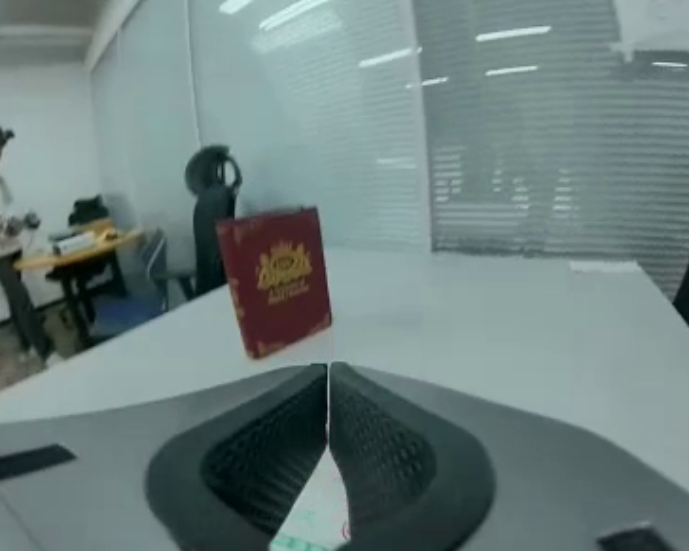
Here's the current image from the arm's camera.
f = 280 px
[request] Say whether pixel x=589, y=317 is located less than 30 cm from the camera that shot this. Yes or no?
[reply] no
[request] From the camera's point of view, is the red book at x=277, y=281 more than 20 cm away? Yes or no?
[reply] yes
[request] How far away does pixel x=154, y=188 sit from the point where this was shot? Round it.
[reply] 166 cm
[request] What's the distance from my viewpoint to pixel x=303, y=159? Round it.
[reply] 95 cm
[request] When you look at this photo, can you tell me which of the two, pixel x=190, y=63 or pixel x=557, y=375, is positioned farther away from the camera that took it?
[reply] pixel x=190, y=63
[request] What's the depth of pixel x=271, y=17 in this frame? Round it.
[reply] 77 cm
